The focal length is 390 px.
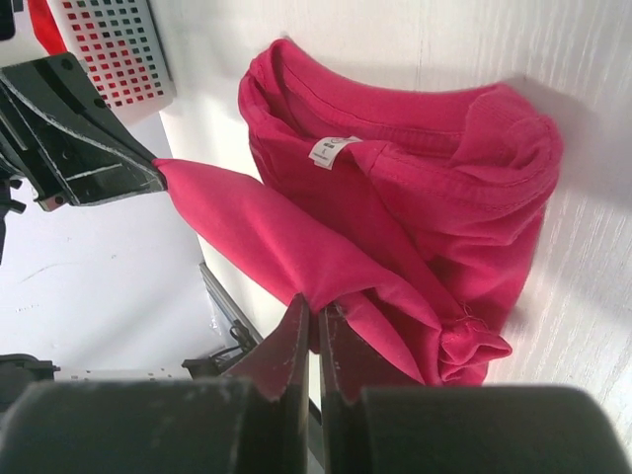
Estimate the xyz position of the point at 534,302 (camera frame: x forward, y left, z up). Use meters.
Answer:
(0.168, -0.095, -0.026)

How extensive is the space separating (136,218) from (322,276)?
0.762m

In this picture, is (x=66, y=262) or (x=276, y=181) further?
(x=66, y=262)

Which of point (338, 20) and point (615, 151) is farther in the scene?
point (338, 20)

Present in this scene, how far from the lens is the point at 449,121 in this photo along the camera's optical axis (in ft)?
0.546

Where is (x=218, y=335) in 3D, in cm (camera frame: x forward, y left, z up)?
(107.4, 27.5, -25.9)

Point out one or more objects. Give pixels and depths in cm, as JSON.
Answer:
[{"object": "cloth", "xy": [395, 217], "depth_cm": 19.5}, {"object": "white neck label", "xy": [334, 149], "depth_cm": 20.9}]

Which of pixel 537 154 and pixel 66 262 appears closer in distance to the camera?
pixel 537 154

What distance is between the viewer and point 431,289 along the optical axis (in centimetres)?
18.9

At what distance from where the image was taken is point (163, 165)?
0.849 feet

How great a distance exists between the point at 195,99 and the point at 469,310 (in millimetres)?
404

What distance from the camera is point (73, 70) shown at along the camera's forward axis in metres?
0.271

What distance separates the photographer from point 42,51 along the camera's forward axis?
26.4 centimetres

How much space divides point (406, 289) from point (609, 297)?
75 millimetres

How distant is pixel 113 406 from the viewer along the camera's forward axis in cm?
3.5

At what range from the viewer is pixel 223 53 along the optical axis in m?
0.337

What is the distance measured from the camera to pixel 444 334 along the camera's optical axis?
187 millimetres

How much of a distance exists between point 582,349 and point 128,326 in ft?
3.075
